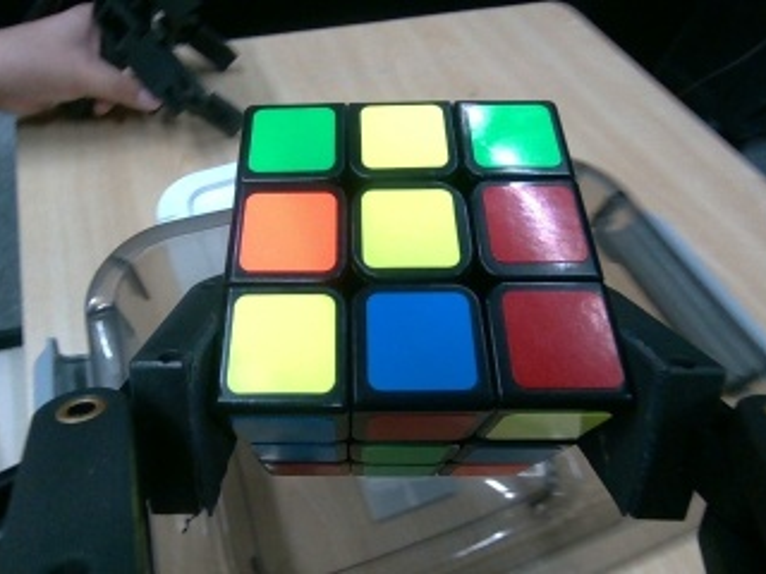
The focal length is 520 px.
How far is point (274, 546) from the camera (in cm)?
26.2
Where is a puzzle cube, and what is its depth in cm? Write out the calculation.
Pixel: (412, 257)
Opposite edges: (228, 288), (602, 288)
Apparent size = 602 − 228 = 374 px
Physical size ≈ 5.5 cm
Depth = focal length × physical size / apparent size = 520 × 5.5 / 374 = 7.6 cm
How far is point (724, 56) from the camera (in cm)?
122.9
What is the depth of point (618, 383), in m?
0.07
